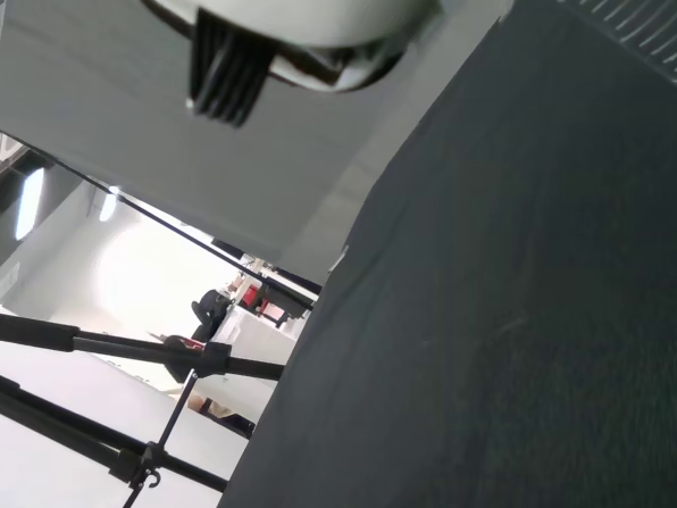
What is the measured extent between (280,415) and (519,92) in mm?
345

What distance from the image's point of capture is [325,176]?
174.4 cm

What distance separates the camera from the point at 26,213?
6863mm

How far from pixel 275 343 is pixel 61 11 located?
1464 millimetres

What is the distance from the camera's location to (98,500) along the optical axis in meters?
1.942

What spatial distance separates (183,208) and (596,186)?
66.17 inches

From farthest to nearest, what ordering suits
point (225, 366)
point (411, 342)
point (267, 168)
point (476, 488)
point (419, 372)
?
point (267, 168) > point (225, 366) > point (411, 342) > point (419, 372) > point (476, 488)

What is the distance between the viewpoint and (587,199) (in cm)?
26.3

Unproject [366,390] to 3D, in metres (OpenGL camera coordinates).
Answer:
(0.016, -0.079, -0.402)

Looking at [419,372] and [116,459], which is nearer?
[419,372]

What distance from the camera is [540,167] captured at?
33.6 cm

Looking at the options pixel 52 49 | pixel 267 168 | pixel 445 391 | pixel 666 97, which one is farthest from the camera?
pixel 267 168

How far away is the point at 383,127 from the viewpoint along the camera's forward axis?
164.0cm

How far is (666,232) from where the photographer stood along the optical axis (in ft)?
0.652

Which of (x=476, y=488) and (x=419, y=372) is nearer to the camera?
(x=476, y=488)

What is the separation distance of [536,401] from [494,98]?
0.365m

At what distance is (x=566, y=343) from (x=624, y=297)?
25mm

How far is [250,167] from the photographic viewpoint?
1736 mm

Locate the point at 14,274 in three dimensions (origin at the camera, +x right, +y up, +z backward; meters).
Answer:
(-3.059, -0.193, -6.653)

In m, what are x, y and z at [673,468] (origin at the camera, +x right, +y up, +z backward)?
(0.070, -0.045, -0.145)

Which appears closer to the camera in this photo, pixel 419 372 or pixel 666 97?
pixel 666 97

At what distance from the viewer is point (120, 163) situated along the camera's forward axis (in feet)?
5.743

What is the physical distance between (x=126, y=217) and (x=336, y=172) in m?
5.961
